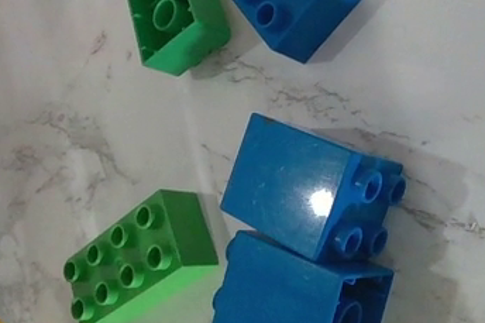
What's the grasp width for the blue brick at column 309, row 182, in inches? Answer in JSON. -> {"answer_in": 1.2}
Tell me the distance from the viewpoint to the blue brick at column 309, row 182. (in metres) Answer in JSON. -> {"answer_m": 0.152}
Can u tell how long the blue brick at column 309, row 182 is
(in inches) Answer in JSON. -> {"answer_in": 1.9}
